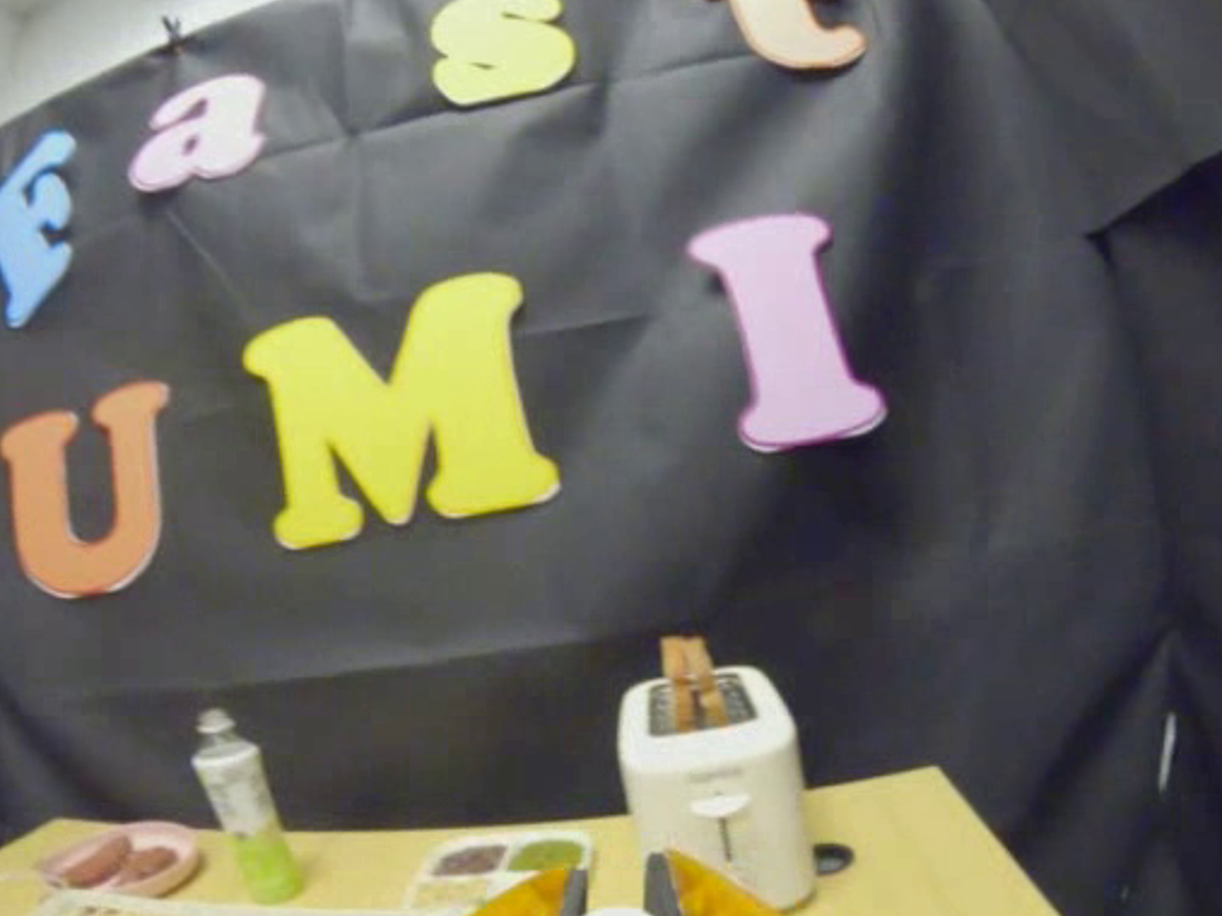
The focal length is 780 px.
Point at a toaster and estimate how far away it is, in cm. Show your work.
Location: (714, 779)
Edges: (629, 803), (801, 781)
Apparent span = √((801 - 629)² + (803 - 781)²) = 173 px
Physical span ≈ 12.0 cm
Depth = focal length · physical span / apparent span = 780 · 12.0 / 173 = 54.1 cm
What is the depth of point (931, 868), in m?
0.523
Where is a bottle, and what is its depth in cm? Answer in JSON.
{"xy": [232, 774], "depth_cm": 59.9}
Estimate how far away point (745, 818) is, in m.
0.500
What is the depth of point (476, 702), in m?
0.865
